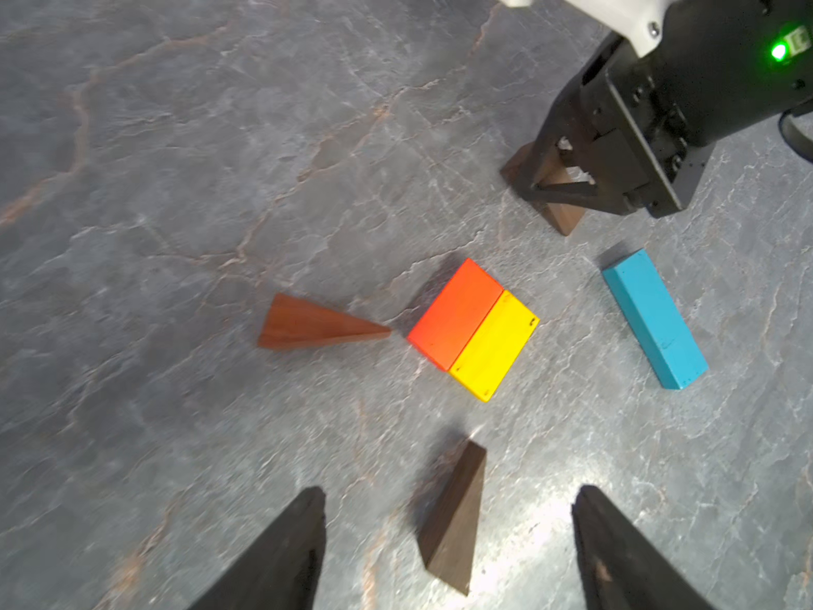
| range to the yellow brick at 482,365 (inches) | 8 |
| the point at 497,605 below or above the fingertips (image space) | below |
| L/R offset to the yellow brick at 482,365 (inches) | right by 1 |
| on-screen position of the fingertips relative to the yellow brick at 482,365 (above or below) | below |
